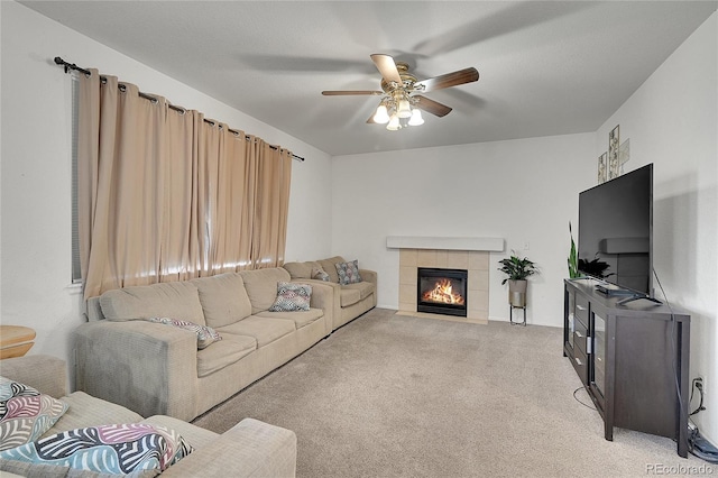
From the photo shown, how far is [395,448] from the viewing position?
2.15 metres

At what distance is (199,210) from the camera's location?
346cm

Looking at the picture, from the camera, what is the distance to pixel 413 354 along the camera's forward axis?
3791mm

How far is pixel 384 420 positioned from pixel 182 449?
1.62 meters

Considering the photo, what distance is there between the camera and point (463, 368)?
3414 millimetres

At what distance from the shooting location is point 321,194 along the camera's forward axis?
605cm

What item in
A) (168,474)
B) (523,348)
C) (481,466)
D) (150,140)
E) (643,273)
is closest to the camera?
(168,474)

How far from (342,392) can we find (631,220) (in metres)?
2.49

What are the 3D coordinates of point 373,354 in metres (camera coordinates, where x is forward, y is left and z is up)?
(3.77, -0.15, -1.21)

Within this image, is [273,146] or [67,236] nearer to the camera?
[67,236]

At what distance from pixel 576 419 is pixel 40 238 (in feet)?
12.6

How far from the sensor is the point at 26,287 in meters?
2.30

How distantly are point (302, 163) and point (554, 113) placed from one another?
3.38 meters

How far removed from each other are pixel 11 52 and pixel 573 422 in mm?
4343

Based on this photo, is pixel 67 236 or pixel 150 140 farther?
pixel 150 140

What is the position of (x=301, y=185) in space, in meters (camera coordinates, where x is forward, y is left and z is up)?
(5.45, 0.88, 0.81)

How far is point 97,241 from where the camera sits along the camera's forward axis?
259 centimetres

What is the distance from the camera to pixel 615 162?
3.92m

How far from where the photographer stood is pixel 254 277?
392cm

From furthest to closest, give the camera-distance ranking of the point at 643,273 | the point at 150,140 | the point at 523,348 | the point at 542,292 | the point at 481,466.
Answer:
the point at 542,292 > the point at 523,348 > the point at 150,140 > the point at 643,273 > the point at 481,466

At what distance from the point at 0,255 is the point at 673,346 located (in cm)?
410

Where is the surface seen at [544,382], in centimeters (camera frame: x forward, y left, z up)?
(312, -161, -124)
